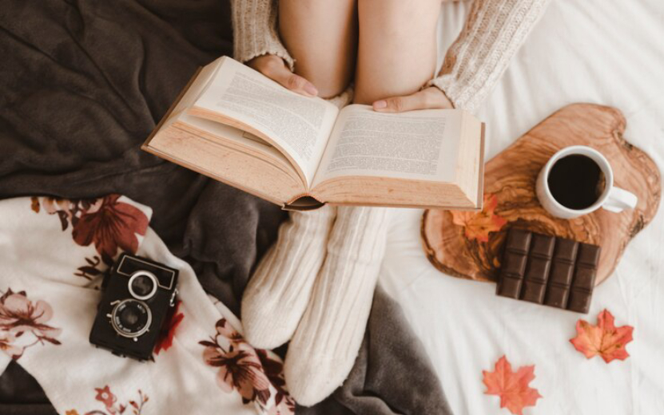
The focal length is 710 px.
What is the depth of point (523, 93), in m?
0.889
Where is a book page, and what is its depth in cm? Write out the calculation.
Pixel: (392, 144)
Edge pixels: (325, 151), (458, 141)
Size in pixels = sqrt((458 - 325)^2 + (151 - 141)^2) = 133 px
Actual size ≈ 12.6 cm
Distance from the camera = focal length * actual size / size in pixels = 710 * 12.6 / 133 = 67.3 cm
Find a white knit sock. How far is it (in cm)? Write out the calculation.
Pixel: (338, 306)
Edge pixels: (304, 405), (370, 208)
Size in pixels = sqrt((370 - 304)^2 + (405 - 208)^2) = 208 px
Actual size ≈ 24.4 cm
Distance from the camera = focal length * actual size / size in pixels = 710 * 24.4 / 208 = 83.3 cm
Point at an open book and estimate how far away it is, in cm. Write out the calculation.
Pixel: (318, 145)
Edge pixels: (162, 121), (481, 171)
Size in pixels = sqrt((481 - 162)^2 + (171 - 121)^2) = 323 px
Actual size ≈ 30.0 cm
Distance from the camera = focal length * actual size / size in pixels = 710 * 30.0 / 323 = 65.9 cm
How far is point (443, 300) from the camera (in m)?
0.847
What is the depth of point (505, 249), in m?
0.829
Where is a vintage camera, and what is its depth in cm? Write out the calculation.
Pixel: (133, 306)
Edge pixels: (115, 353), (151, 261)
Size in pixels = sqrt((151 - 115)^2 + (353 - 261)^2) = 99 px
Actual size ≈ 11.2 cm
Distance from the camera = focal length * actual size / size in pixels = 710 * 11.2 / 99 = 80.3 cm
